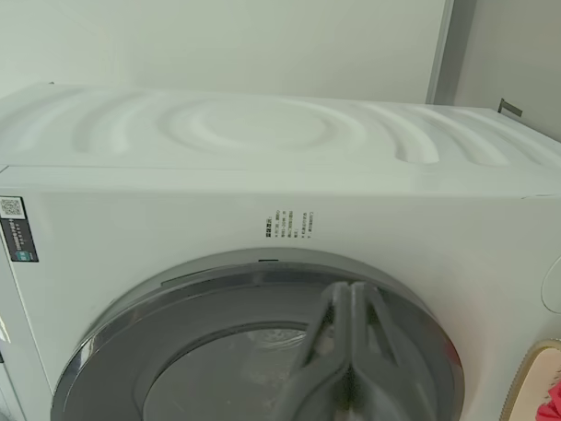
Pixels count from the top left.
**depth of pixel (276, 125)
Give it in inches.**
approx. 20.6 in

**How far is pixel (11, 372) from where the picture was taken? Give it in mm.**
approx. 464 mm

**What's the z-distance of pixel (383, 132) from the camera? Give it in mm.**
approx. 526 mm

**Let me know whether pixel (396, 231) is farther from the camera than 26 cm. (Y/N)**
Y

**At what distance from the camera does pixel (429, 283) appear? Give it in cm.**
approx. 45.1 cm

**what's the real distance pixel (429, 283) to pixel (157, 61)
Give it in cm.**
approx. 68.3 cm

